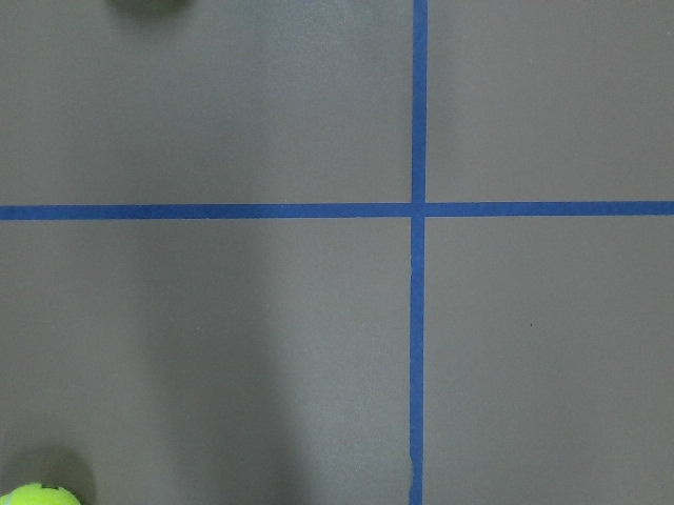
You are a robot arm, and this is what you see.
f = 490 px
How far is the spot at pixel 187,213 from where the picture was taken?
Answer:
34 centimetres
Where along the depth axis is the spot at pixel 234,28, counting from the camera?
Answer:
34 centimetres
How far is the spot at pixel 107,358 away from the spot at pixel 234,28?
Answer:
25 centimetres
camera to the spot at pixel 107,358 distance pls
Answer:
35 centimetres
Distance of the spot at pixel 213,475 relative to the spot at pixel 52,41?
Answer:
33 centimetres
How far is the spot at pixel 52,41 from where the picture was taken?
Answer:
33 centimetres
